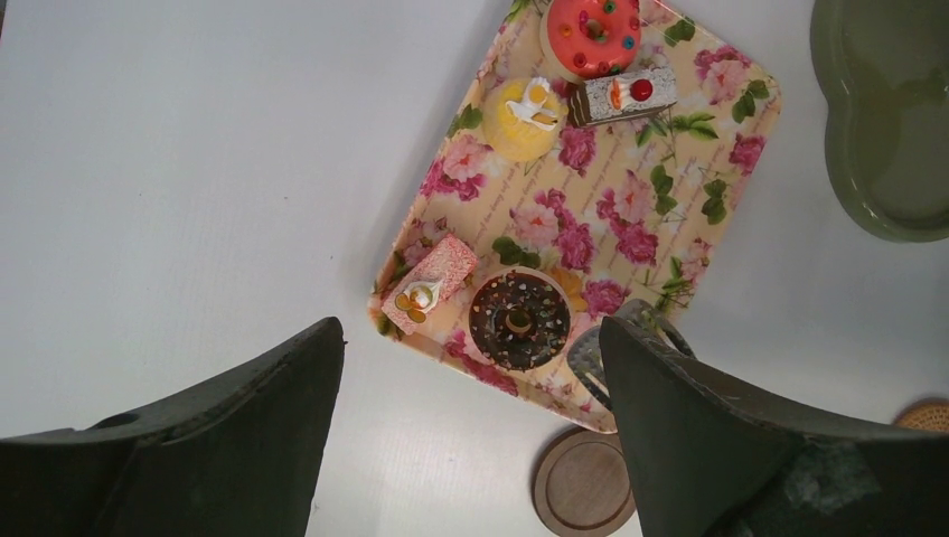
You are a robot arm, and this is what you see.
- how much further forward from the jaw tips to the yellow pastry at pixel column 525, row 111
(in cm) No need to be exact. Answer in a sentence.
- The remaining forward travel before the fingers are even with the yellow pastry at pixel column 525, row 111 is 19 cm.
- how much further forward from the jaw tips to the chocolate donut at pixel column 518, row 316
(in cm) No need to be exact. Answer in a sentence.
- The remaining forward travel before the fingers are even with the chocolate donut at pixel column 518, row 316 is 9 cm.
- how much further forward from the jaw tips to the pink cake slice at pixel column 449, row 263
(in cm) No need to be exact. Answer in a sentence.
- The remaining forward travel before the fingers are even with the pink cake slice at pixel column 449, row 263 is 11 cm.
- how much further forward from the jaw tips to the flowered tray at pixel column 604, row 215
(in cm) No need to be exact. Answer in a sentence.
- The remaining forward travel before the fingers are even with the flowered tray at pixel column 604, row 215 is 17 cm.
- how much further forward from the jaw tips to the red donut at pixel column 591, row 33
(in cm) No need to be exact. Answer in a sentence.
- The remaining forward travel before the fingers are even with the red donut at pixel column 591, row 33 is 24 cm.
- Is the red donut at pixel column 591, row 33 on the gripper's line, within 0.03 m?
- no
